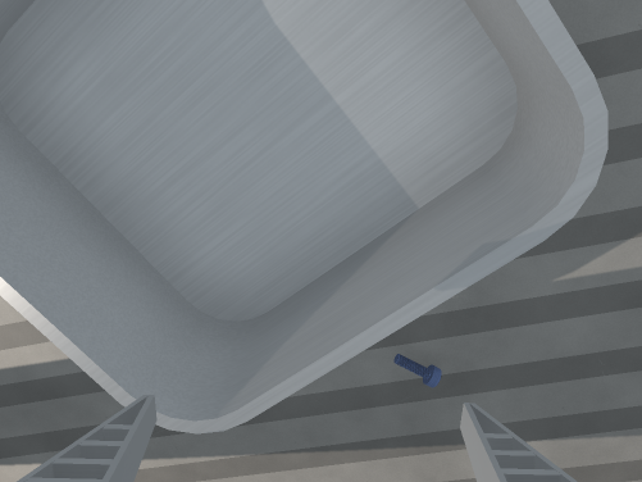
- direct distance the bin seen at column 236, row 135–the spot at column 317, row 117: 4.0 cm.
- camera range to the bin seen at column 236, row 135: 24.5 cm.
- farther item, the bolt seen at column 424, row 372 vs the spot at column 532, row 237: The bolt seen at column 424, row 372.
